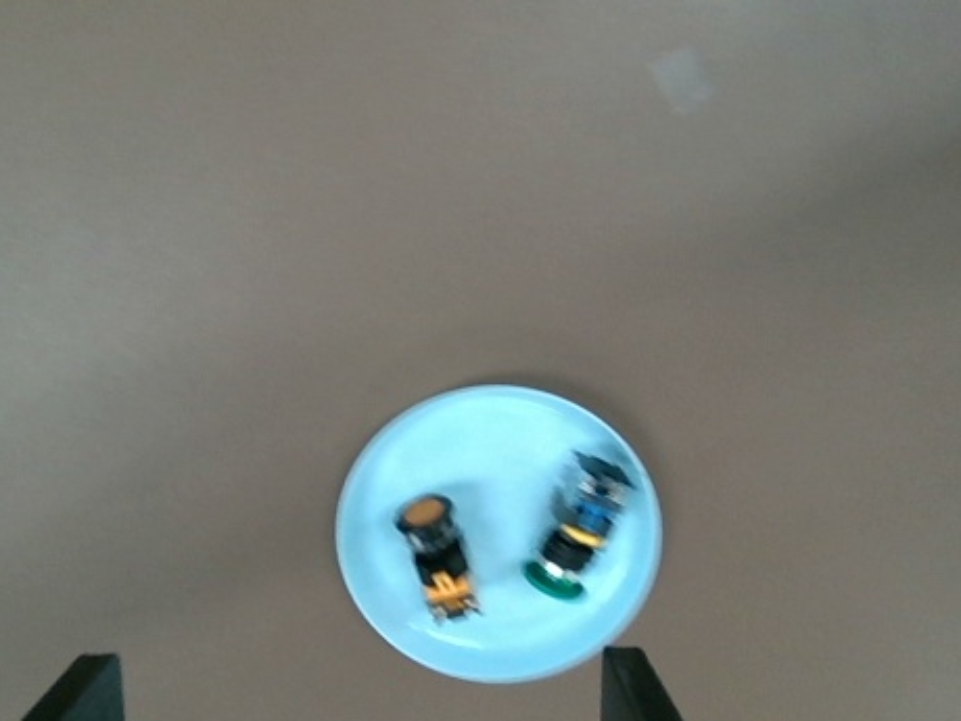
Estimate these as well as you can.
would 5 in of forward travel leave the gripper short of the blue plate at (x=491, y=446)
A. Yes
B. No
A

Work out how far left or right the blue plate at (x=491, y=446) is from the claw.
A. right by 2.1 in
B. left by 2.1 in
A

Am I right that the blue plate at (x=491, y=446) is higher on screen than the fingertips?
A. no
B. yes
B

